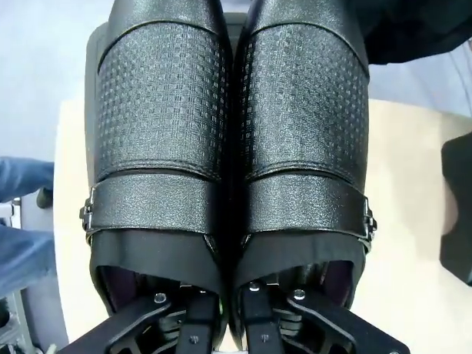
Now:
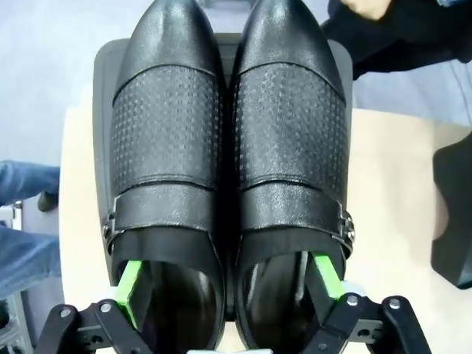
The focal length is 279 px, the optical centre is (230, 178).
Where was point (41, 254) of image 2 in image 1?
[38, 252]
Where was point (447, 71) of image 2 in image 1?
[447, 62]
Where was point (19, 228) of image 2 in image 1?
[18, 225]
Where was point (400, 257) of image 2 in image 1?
[409, 253]
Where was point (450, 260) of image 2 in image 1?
[459, 255]
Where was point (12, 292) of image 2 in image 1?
[11, 290]
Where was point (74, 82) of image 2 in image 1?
[71, 77]
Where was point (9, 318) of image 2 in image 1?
[9, 316]
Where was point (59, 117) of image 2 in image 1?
[56, 112]
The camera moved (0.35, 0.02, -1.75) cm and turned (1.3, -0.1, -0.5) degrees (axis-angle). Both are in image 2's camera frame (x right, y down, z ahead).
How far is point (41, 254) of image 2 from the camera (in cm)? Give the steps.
In image 1: (38, 252)
Lens distortion: too large to triangulate
Depth by eye ≈ 69.8 cm
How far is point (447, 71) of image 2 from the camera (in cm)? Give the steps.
In image 1: (447, 62)
Lens distortion: too large to triangulate
Depth by eye ≈ 110.4 cm
